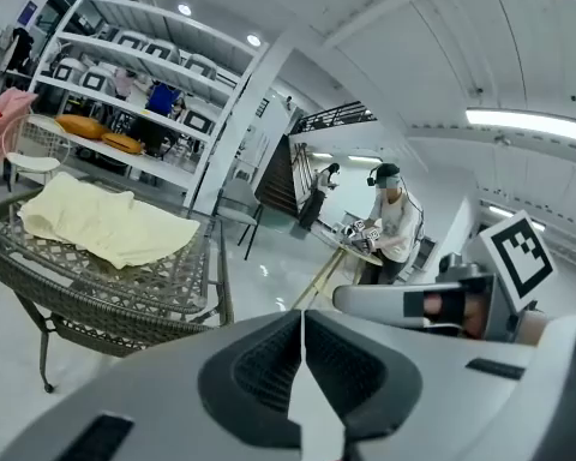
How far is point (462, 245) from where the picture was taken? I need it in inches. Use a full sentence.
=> From where the picture was taken, point (462, 245) is about 120.9 inches away.
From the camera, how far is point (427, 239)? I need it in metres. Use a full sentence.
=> The distance from the camera to point (427, 239) is 3.071 metres.
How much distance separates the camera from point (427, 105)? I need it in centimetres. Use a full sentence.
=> Point (427, 105) has a depth from the camera of 191.2 centimetres.
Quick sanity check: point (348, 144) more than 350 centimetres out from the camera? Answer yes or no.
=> Yes
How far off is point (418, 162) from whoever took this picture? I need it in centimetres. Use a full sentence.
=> In this image, the depth of point (418, 162) is roughly 363.1 centimetres.
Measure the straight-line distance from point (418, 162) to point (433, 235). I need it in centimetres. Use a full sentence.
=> The distance from point (418, 162) to point (433, 235) is 189.3 centimetres.
